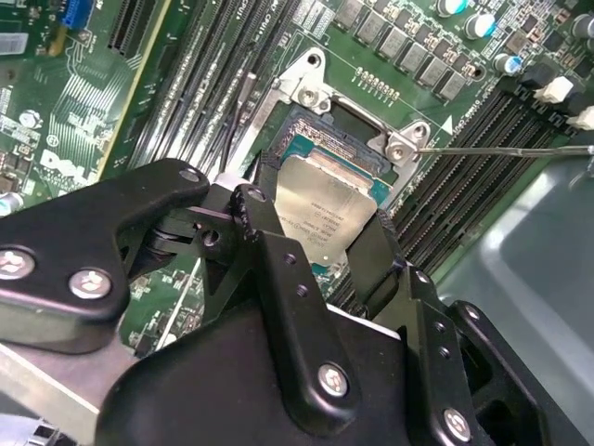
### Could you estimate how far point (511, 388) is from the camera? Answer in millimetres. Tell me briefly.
Roughly 94 millimeters from the viewpoint.

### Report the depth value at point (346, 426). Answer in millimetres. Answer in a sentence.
The depth is 64 millimeters.

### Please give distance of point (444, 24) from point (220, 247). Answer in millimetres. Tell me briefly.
Straight line: 124 millimeters.

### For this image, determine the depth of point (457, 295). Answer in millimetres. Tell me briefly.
Looks like 189 millimeters.

